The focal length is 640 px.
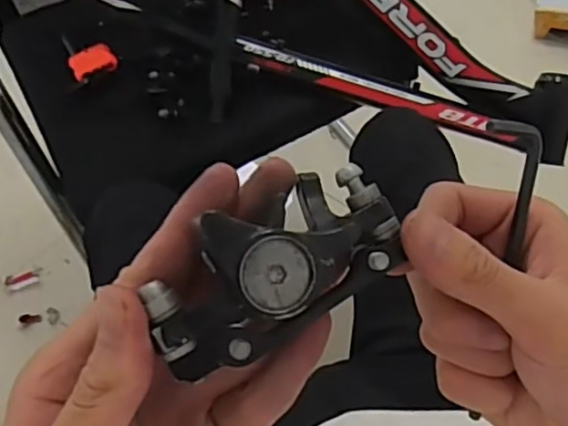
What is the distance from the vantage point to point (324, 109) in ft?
2.80

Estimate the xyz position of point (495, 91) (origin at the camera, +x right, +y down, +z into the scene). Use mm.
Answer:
(275, -158, 800)

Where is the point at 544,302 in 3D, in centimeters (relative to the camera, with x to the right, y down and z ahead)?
(8.5, 2.9, 20.0)

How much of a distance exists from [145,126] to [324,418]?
44.2cm

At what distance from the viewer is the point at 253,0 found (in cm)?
95.2

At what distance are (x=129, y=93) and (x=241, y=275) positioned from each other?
2.270 ft

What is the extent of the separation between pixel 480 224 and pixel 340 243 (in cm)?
7.3

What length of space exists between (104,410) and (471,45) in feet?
4.75

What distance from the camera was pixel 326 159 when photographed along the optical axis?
835 mm

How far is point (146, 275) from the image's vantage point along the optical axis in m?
0.20

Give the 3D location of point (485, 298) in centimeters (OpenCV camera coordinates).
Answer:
(6.7, 2.9, 20.8)

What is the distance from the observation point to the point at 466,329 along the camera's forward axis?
22.3cm

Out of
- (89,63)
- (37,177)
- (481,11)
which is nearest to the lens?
(37,177)

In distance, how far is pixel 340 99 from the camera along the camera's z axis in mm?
847

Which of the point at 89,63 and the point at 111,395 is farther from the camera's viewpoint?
the point at 89,63

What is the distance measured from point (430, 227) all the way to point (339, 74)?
2.066 ft

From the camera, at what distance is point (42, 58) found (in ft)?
3.07

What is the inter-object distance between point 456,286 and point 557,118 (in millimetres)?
672

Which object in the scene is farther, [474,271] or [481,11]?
[481,11]

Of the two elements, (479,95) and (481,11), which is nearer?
(479,95)

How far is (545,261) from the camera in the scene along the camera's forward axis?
229 mm

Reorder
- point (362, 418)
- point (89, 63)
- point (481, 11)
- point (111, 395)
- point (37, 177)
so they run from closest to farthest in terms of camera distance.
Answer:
point (111, 395), point (362, 418), point (37, 177), point (89, 63), point (481, 11)

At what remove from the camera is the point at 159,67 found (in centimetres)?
85.6
